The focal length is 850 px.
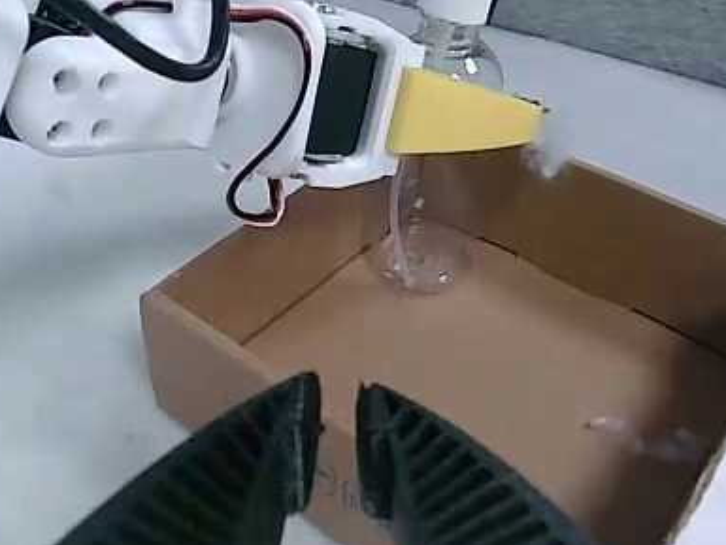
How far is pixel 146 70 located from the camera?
0.19m

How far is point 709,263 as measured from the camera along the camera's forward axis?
0.30m

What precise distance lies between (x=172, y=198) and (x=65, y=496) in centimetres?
15.5

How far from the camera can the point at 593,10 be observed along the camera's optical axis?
469mm

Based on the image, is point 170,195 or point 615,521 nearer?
point 615,521

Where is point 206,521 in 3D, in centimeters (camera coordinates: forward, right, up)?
(9.9, -1.8, -2.9)

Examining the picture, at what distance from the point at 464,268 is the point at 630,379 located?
80 millimetres

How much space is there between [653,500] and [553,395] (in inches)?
1.94

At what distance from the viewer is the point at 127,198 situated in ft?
1.24

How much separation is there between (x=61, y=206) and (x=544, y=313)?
0.689ft

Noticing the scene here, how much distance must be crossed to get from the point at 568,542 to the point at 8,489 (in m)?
0.22

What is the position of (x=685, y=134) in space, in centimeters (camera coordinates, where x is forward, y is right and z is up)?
(43.9, 16.7, 7.1)

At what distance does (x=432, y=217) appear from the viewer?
0.36 metres

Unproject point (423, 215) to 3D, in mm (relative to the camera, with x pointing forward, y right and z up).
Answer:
(358, 25, 24)

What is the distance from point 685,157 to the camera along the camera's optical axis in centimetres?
42.4

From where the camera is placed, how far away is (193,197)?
1.251 feet

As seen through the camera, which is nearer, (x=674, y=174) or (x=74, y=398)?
(x=74, y=398)

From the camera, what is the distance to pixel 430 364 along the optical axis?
31.0cm

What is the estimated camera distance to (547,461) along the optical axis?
281 millimetres

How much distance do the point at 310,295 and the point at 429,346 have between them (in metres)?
0.05
